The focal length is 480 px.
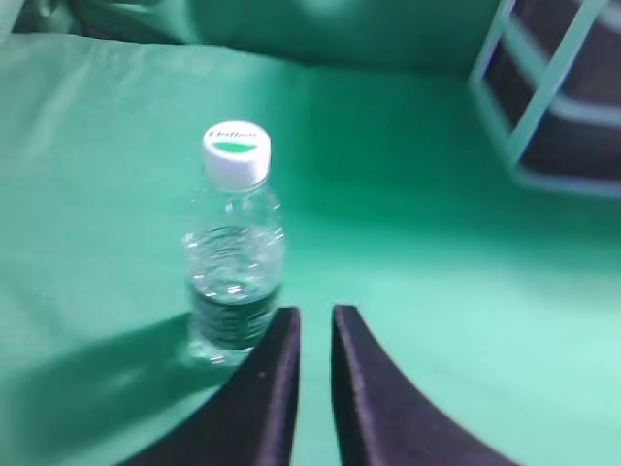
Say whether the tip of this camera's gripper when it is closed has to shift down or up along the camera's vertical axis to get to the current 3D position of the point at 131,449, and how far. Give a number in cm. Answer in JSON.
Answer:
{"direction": "down", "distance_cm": 10.8}

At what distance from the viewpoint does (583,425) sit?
0.336m

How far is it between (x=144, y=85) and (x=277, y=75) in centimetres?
16.8

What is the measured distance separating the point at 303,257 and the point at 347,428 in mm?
338

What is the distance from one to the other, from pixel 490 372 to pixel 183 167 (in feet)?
1.081

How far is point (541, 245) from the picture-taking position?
0.464 meters

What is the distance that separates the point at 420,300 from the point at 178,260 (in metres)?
0.204

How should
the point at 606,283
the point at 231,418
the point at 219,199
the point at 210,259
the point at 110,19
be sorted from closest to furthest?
the point at 231,418 → the point at 219,199 → the point at 210,259 → the point at 606,283 → the point at 110,19

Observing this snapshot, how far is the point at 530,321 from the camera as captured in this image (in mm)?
395

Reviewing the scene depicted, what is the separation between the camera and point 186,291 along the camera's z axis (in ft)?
1.227

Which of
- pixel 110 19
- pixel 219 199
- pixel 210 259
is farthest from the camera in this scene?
pixel 110 19

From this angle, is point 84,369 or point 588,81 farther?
point 588,81

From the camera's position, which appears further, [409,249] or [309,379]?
[409,249]

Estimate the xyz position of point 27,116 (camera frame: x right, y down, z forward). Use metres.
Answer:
(-0.290, -0.104, 0.494)

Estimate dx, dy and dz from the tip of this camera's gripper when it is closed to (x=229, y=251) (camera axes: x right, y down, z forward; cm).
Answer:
(-4.6, -1.3, 13.6)

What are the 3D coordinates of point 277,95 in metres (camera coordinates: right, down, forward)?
(-0.041, -0.151, 0.592)

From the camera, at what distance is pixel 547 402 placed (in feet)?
1.134

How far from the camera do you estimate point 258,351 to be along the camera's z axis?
94 mm

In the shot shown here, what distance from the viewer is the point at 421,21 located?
623 millimetres

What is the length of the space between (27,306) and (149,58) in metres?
0.370

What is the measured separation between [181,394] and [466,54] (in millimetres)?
569

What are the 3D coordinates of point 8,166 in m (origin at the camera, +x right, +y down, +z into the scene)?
(-0.276, -0.046, 0.440)

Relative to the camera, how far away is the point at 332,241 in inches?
17.09

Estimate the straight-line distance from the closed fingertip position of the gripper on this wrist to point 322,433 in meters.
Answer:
0.221

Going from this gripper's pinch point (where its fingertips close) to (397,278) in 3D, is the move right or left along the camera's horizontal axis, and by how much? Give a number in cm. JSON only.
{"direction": "right", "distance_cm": 7.3}

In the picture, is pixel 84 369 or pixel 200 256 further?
pixel 84 369

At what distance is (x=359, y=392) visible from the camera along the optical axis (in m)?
0.080
